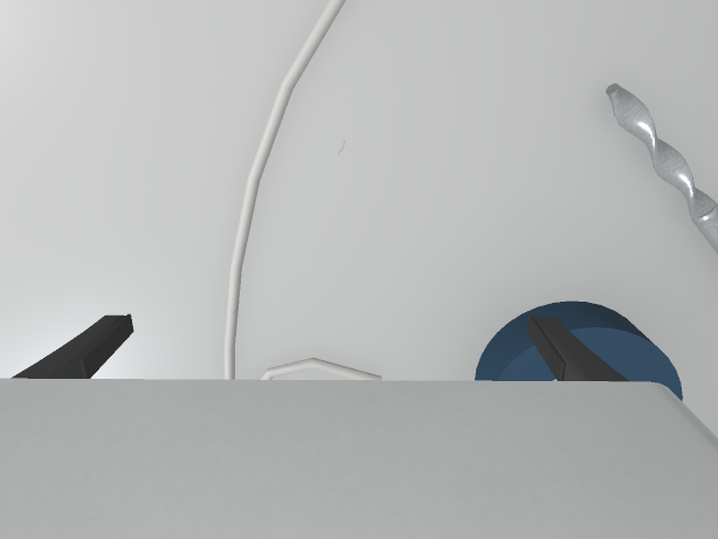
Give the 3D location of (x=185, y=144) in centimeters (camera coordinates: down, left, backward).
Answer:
(-3.7, 5.2, -15.0)

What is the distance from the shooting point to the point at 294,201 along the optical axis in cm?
15.5

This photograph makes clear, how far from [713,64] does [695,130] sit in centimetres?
1.8

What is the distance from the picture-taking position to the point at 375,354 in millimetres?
173

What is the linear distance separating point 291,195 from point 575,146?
3.37 inches

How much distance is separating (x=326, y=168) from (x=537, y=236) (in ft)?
0.225

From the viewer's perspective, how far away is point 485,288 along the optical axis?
163mm

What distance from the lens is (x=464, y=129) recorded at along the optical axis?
0.480ft

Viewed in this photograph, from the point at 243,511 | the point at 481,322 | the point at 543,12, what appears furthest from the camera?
the point at 481,322

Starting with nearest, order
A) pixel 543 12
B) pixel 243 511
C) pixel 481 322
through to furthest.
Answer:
pixel 243 511
pixel 543 12
pixel 481 322

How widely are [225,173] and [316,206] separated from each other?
0.029 m

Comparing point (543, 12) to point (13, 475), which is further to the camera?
point (543, 12)

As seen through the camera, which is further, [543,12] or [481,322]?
[481,322]

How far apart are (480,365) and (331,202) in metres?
0.074

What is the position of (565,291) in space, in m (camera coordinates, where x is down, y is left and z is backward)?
(0.007, -0.067, -0.163)

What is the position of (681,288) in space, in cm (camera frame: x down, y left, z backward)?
(0.6, -10.3, -16.1)

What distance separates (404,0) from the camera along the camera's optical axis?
0.443 ft

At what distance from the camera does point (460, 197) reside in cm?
15.3

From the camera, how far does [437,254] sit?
0.524ft

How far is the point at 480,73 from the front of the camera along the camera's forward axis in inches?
5.55

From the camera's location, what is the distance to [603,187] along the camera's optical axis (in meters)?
0.151

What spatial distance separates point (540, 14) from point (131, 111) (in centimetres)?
11.8
